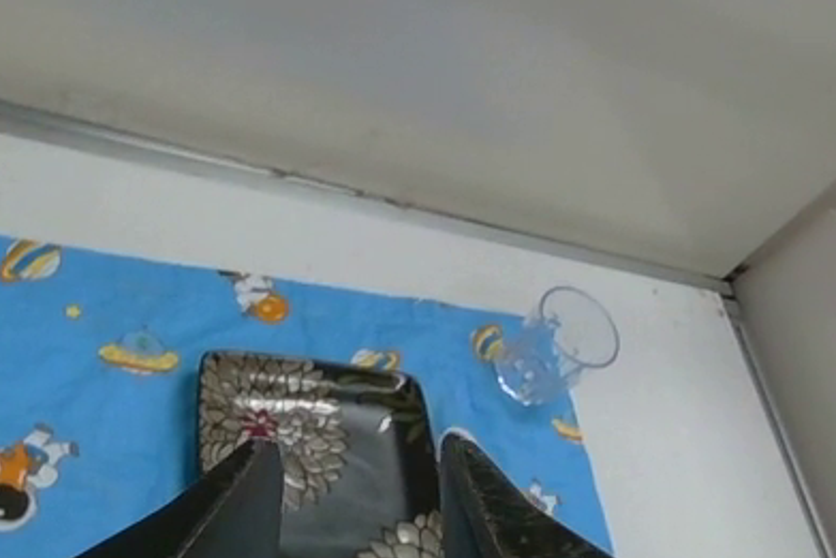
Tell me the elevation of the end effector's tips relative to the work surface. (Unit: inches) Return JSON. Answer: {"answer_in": 16.7}
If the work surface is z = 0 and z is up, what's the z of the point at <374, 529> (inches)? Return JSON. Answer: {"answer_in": 0.6}
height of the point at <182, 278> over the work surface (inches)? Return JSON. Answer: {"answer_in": 0.0}
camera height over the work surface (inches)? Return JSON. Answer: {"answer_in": 21.5}
